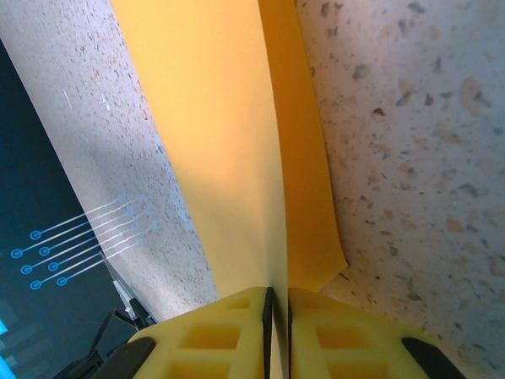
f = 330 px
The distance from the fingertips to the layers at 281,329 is 1.1cm.
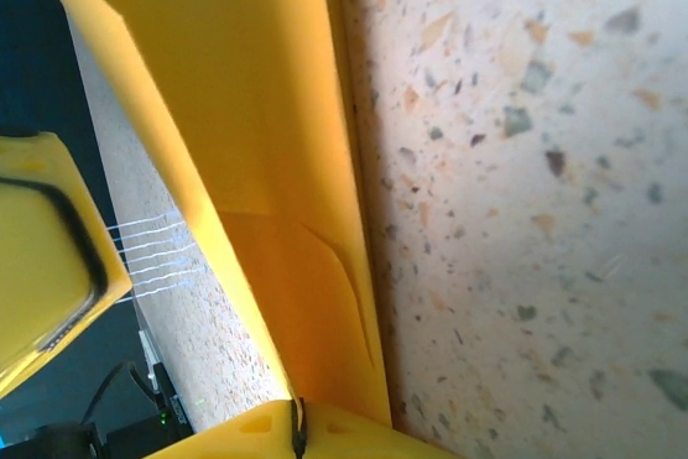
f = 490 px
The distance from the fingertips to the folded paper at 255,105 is 6.0cm.
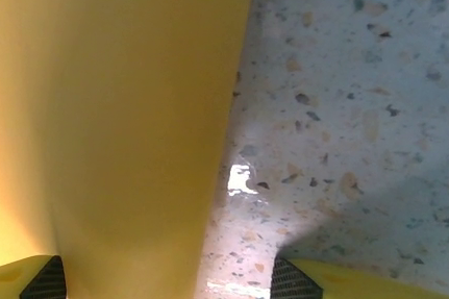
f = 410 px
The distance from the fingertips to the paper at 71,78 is 4.9cm.
